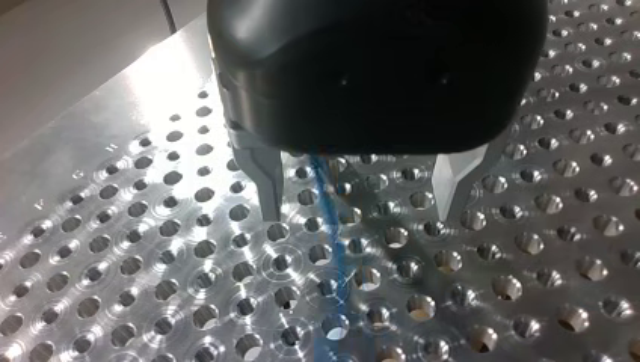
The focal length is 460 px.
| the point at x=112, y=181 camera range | 20.7 cm |
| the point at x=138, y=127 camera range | 23.0 cm |
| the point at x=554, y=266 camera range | 15.2 cm |
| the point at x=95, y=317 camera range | 16.3 cm |
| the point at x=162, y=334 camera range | 15.5 cm |
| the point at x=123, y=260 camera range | 17.8 cm |
